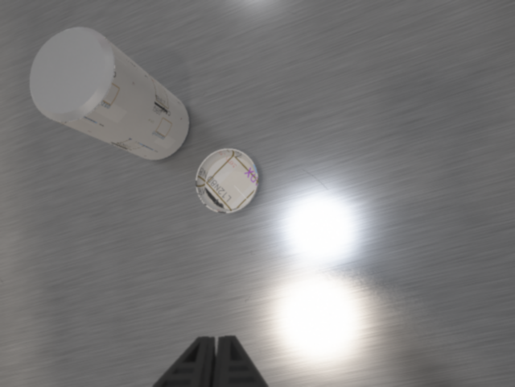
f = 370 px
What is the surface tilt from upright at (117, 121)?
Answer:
0°.
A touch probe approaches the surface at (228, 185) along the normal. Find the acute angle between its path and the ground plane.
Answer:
90°.
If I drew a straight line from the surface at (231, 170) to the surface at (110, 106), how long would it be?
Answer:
5 in.
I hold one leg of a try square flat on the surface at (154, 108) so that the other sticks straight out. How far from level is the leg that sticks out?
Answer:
0°.
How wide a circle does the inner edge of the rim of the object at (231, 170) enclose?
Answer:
2 in.
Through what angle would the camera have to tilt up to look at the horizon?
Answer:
73°.
